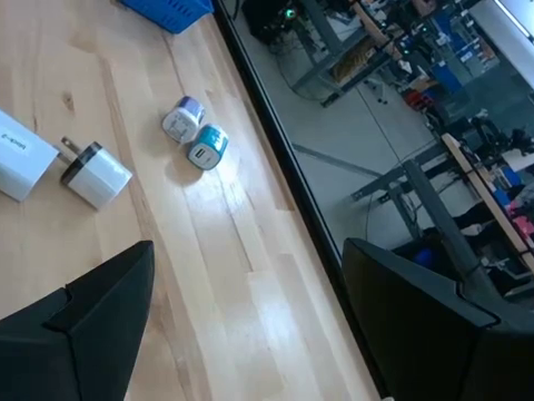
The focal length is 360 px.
Input: To bring the white charger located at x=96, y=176 and the gripper together by moving only the white charger, which way should it go in the camera view: right or left?
Options: right | left
Output: right
Input: Dragging the white charger to the right in the image: toward the centre or away from the centre?
Options: toward the centre | away from the centre
Output: toward the centre
